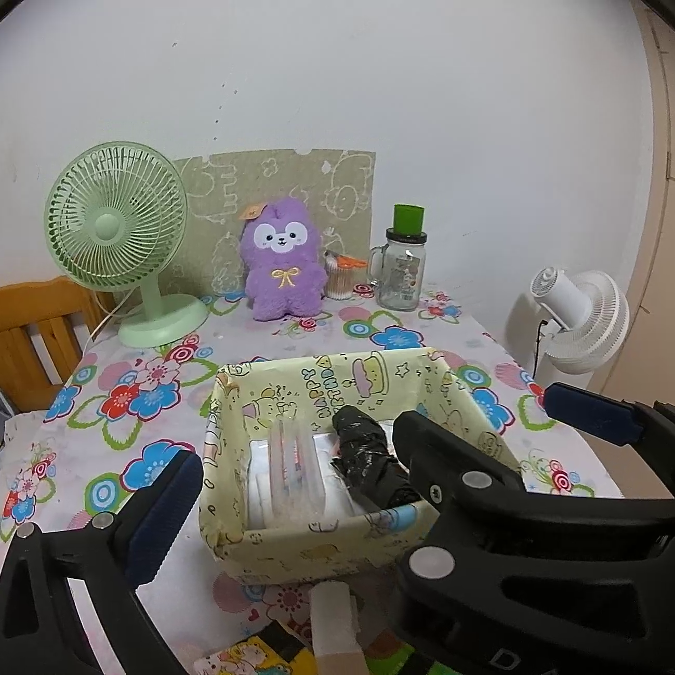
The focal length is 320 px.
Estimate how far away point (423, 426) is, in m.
0.09
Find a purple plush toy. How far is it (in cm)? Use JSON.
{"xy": [280, 242], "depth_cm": 49.6}
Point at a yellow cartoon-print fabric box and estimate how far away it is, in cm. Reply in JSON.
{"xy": [390, 383], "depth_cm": 28.9}
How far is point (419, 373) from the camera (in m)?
0.29
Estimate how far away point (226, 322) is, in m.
0.52
